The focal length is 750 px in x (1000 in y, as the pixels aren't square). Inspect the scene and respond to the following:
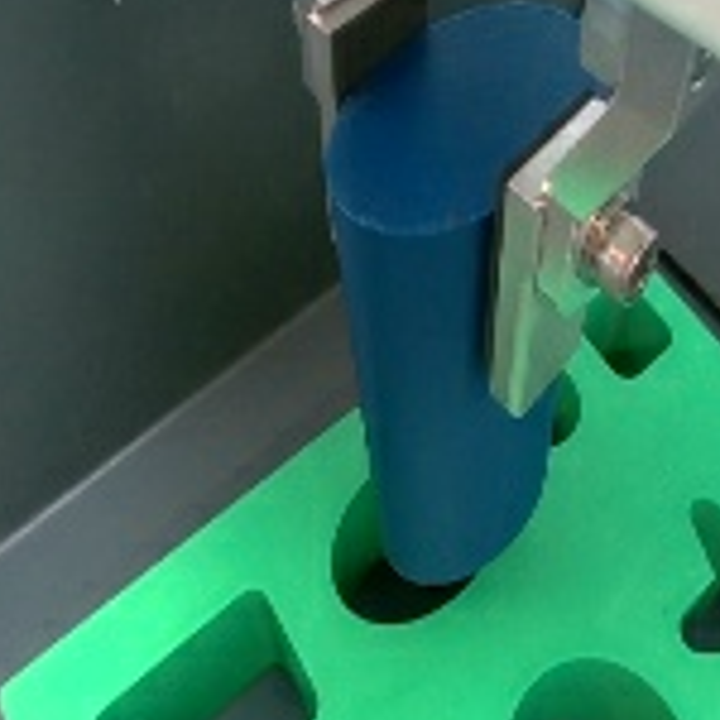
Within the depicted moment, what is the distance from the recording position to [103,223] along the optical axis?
25.7 cm

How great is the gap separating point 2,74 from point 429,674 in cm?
17.6

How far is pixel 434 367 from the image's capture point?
0.139 meters

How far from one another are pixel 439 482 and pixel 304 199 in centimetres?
15.9

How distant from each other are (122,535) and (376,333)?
0.565 feet

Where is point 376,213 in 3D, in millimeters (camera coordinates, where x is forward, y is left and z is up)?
(122, -3, 17)

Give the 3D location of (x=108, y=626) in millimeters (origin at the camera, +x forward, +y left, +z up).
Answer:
(209, 70, -56)

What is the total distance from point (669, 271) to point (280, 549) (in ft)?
0.685

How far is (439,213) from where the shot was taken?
0.120m

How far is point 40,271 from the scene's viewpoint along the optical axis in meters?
0.250

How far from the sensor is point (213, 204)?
0.914 feet

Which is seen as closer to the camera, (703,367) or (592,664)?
(592,664)

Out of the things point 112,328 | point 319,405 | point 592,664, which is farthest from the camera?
point 319,405

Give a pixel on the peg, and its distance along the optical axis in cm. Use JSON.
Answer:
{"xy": [444, 295], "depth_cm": 12.8}

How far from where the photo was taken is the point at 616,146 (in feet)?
0.351

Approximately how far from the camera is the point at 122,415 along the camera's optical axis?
288mm

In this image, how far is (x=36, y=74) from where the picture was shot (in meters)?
0.230

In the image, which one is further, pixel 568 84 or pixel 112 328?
pixel 112 328
